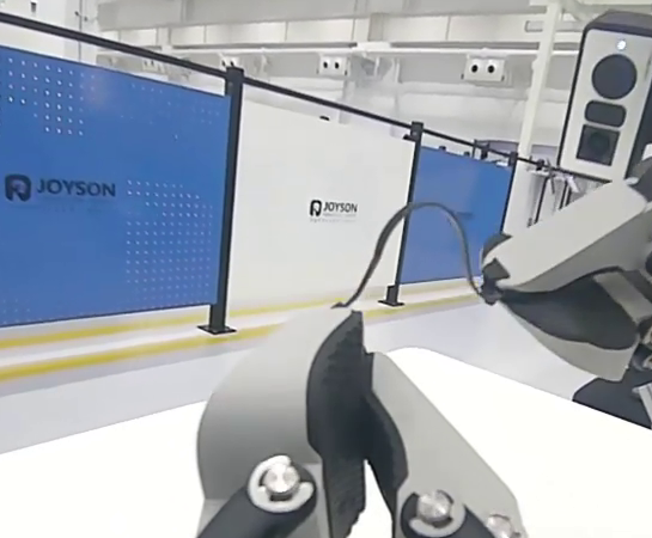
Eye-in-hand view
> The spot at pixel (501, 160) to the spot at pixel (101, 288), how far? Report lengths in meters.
3.09 meters
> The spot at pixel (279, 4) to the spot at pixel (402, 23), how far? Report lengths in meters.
1.28 meters
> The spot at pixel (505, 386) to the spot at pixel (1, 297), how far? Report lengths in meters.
1.90 meters
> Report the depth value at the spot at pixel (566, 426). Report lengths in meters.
0.62 meters
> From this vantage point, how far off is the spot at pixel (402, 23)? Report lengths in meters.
5.91 meters
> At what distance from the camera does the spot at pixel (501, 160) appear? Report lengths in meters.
4.31 meters
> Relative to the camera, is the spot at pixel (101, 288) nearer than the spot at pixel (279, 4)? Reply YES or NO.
YES
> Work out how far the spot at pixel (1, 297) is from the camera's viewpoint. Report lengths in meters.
2.04 meters
